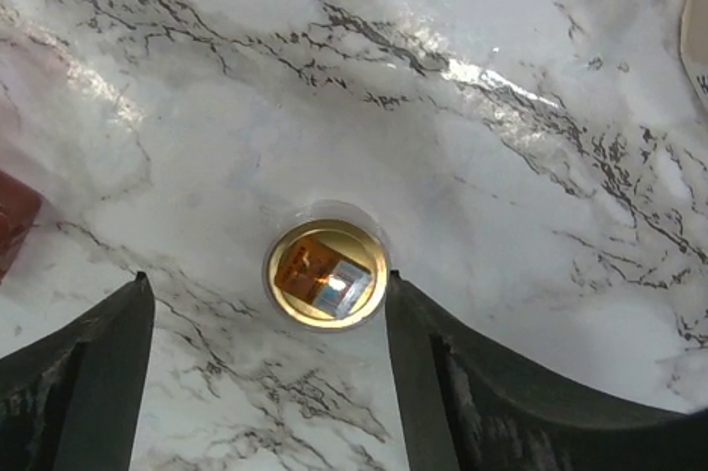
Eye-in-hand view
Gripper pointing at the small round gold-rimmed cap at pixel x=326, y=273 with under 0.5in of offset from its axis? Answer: Nope.
